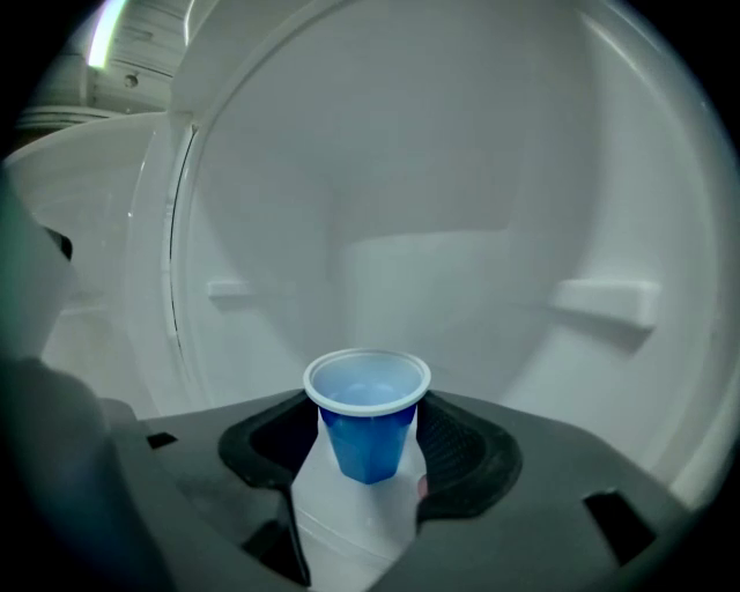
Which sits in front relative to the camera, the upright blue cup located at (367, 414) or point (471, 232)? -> The upright blue cup located at (367, 414), it seems.
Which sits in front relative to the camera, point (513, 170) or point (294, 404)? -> Point (294, 404), it seems.
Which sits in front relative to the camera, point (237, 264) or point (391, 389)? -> Point (391, 389), it seems.
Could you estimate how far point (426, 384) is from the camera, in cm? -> About 7.9 centimetres.
